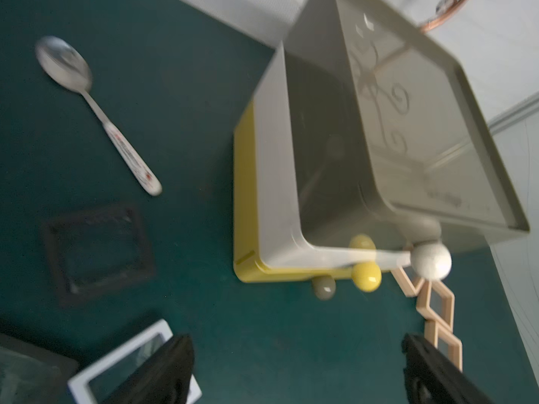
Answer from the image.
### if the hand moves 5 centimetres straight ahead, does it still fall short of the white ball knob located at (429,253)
Yes.

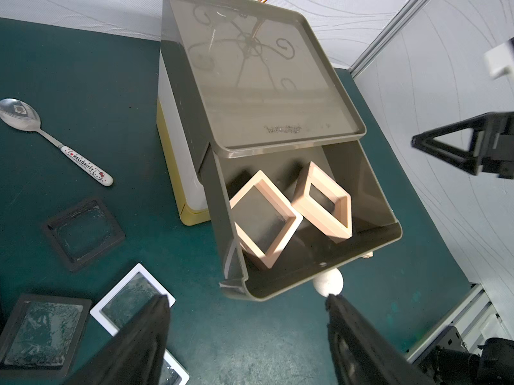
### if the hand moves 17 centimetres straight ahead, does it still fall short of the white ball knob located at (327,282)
No.

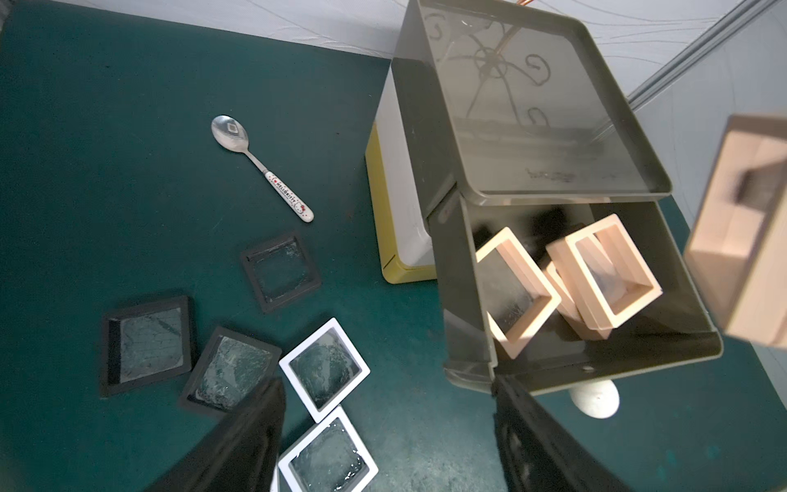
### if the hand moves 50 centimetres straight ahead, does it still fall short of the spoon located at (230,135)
No.

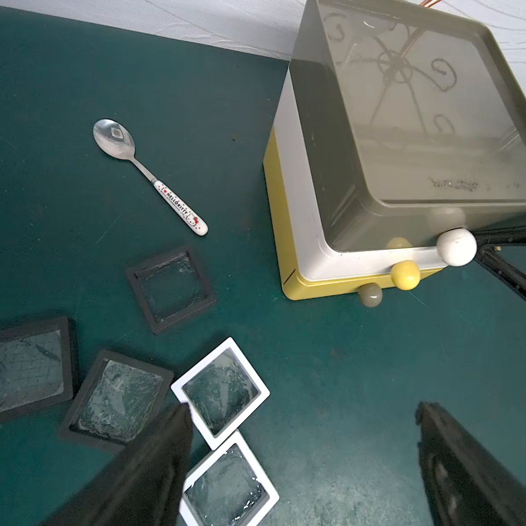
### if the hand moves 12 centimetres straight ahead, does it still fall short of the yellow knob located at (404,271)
Yes.

